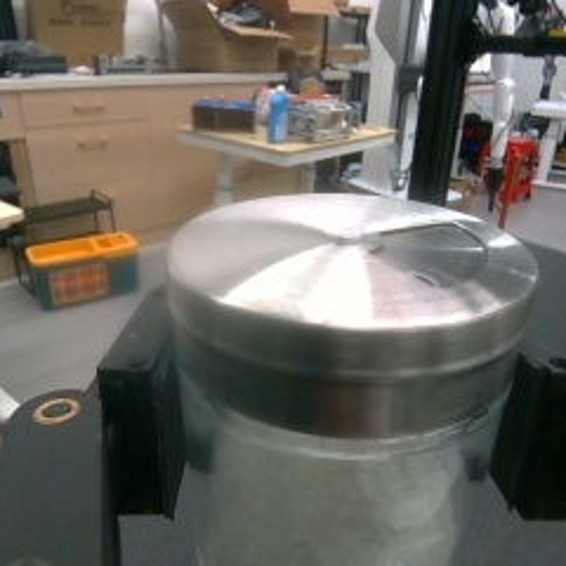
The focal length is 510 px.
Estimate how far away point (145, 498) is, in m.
0.078
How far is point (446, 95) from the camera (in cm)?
122.7
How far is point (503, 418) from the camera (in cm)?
8.2
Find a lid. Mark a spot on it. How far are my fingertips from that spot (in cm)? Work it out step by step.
Where the fingertips would meet: pixel (316, 318), depth ≈ 11.4 cm
Lid: pixel (350, 298), depth ≈ 6.2 cm
Forward = object depth - fingertip depth = 6.2 - 11.4 = -5.2 cm
Right of the fingertips ≈ 0.0 cm
Down from the fingertips ≈ -0.6 cm
Distance = √(forward² + right² + down²) = √((-5.2)² + 0.0² + (-0.6)²) = 5.2 cm
